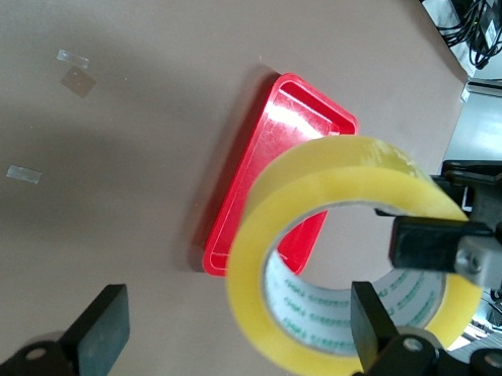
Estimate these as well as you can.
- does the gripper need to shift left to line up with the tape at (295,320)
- no
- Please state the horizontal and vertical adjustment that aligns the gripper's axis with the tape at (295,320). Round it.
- Go 0.03 meters to the right and 0.06 meters down.
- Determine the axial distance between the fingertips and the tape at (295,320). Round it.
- Still 0.08 meters.
